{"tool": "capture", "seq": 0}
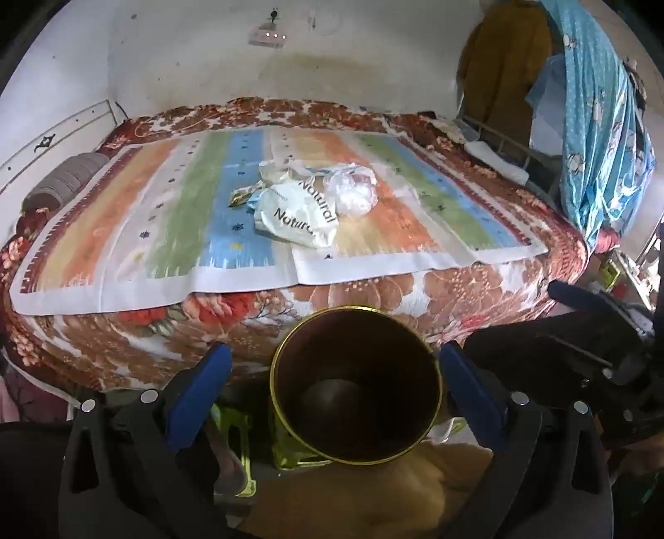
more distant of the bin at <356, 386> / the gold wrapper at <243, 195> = The bin.
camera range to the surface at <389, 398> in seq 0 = 47 cm.
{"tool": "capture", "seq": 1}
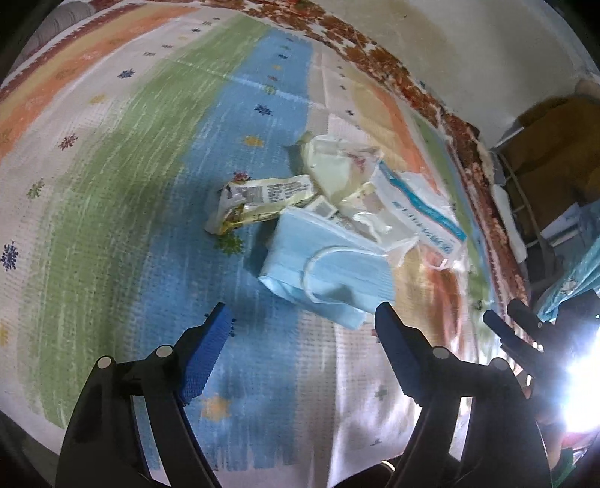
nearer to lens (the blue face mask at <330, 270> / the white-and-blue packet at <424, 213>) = The blue face mask.
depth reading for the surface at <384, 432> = 16 cm.
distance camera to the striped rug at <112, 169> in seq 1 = 13 cm.
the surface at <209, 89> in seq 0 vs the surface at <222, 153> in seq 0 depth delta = 29 cm.
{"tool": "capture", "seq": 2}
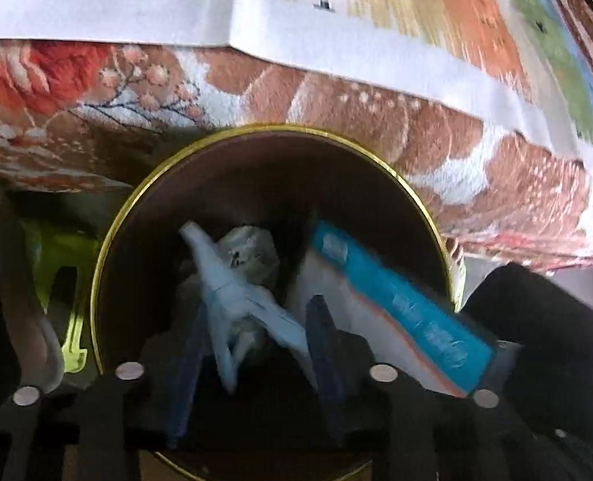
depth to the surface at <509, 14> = 29 cm.
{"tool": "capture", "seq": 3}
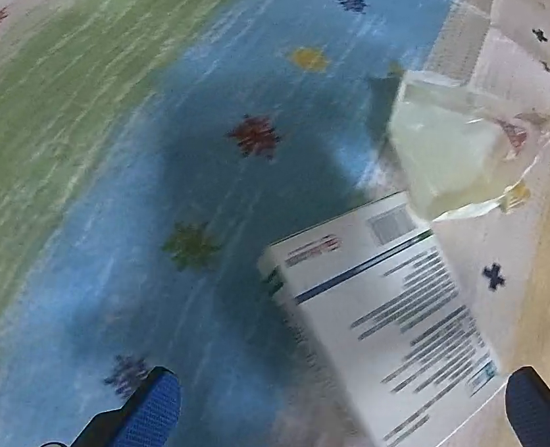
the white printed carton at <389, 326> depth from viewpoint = 14 cm.
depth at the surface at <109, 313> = 15 cm.
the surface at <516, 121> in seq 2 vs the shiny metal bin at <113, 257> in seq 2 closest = The shiny metal bin at <113, 257> in seq 2.
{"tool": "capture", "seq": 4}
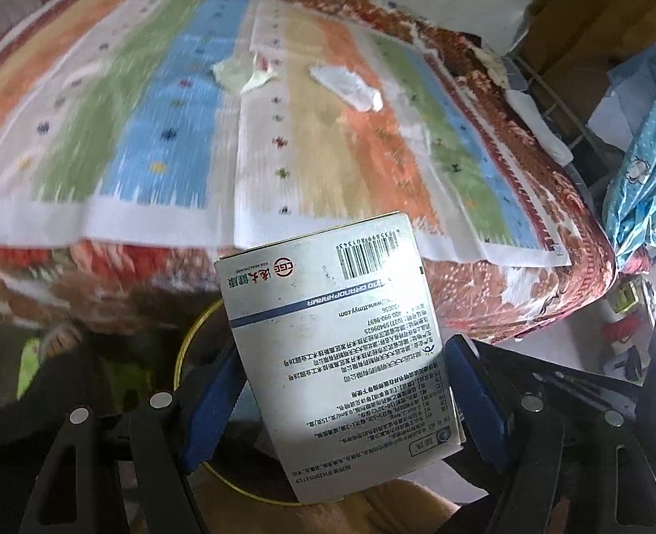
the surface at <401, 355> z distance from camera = 10 cm.
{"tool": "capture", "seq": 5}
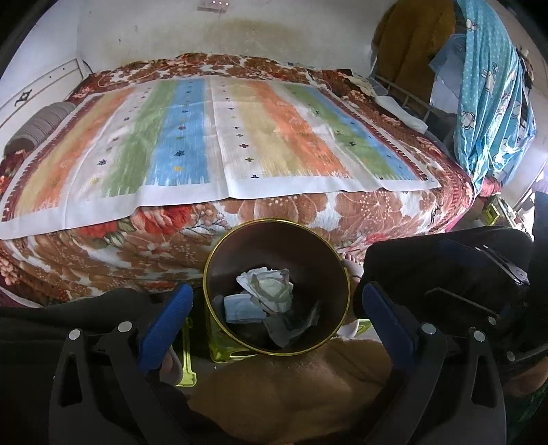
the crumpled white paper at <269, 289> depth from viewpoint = 44 cm.
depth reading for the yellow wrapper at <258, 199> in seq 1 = 16 cm.
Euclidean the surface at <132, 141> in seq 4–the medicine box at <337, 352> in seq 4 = 35 cm.
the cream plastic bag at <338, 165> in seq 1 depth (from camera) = 21 cm.
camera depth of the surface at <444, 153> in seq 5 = 73 cm.
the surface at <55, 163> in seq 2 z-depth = 24 cm.
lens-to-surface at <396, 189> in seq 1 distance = 29 cm.
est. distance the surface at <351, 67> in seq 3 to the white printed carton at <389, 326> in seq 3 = 14 cm.
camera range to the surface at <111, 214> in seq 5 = 28 cm.
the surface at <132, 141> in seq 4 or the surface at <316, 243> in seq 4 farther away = The surface at <132, 141> in seq 4.
